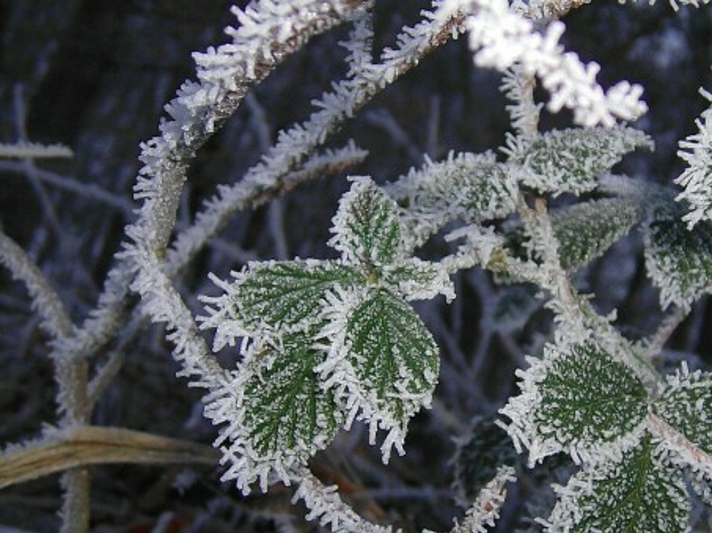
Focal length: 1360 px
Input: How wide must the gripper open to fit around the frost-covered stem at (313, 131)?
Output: 7 mm.
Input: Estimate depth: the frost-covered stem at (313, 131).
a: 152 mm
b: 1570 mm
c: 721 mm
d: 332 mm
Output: d
